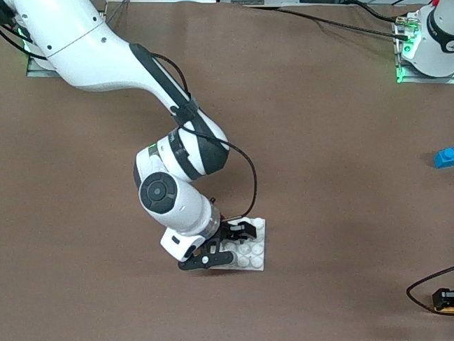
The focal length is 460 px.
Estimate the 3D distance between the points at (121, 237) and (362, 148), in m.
0.66
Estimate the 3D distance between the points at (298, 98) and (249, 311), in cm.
59.2
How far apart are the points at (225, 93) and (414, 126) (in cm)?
51.1
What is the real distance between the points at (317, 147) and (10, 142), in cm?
80.9
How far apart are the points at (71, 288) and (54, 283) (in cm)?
4.2
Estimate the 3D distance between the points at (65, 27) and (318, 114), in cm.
72.4
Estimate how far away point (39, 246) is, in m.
1.11
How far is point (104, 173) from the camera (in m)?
1.17
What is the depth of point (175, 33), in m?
1.30
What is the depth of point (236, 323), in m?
1.04
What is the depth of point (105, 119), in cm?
122.1
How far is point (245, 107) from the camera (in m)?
1.23
